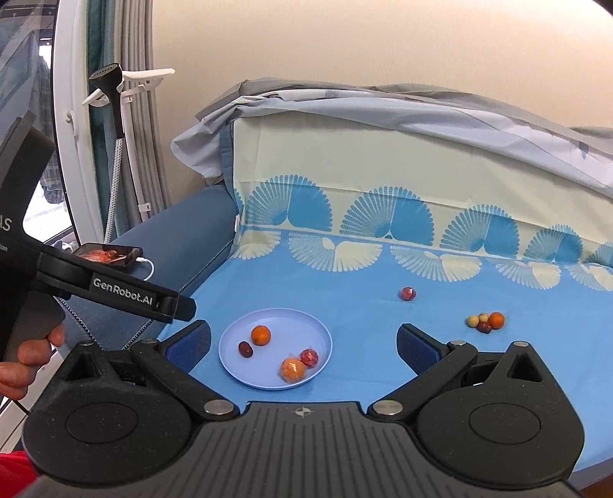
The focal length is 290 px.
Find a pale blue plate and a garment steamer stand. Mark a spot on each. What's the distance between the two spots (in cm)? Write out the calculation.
Pale blue plate: at (310, 324), depth ≈ 54.2 cm
Garment steamer stand: at (115, 100), depth ≈ 67.4 cm
Gap in the image plane ≈ 89.2 cm
Depth gap = 67.4 − 54.2 = 13.2 cm
Total distance = √(gap in the image plane² + depth gap²) = √(89.2² + 13.2²) = 90.2 cm
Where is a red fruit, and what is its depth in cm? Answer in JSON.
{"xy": [407, 293], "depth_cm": 60.8}
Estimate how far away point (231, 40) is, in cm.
82.2
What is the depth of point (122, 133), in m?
0.743
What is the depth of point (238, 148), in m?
0.841
